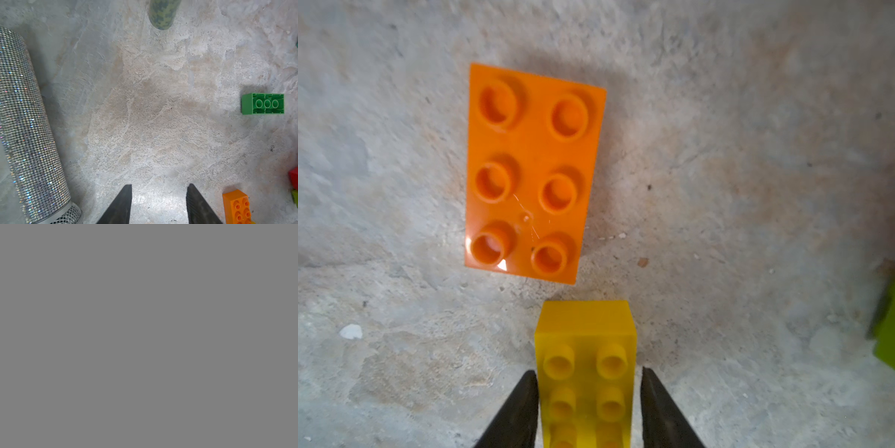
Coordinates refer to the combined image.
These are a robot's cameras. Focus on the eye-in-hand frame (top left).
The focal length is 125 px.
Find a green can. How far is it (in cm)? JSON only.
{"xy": [162, 13], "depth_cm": 16.0}
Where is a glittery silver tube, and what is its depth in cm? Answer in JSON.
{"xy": [20, 116], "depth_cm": 12.4}
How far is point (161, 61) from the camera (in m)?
0.19
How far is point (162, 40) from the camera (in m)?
0.19
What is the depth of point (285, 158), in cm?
23.0
